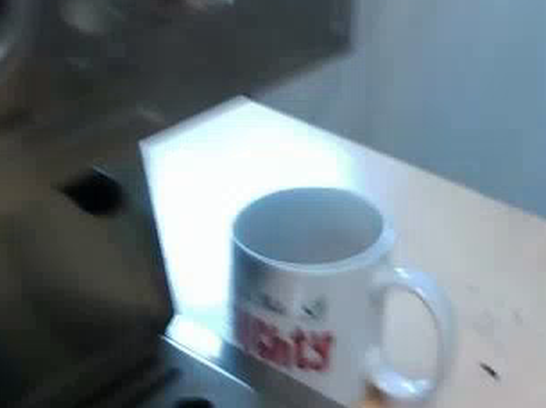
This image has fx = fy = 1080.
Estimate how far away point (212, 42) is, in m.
0.31
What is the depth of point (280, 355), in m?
0.53
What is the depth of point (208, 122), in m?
0.81
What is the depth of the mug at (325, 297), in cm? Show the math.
Physical size ≈ 10.4 cm
Endpoints: (231, 297), (446, 297)
Apparent size = 446 − 231 = 215 px
Depth = focal length × physical size ÷ apparent size = 1080 × 10.4 ÷ 215 = 52.2 cm
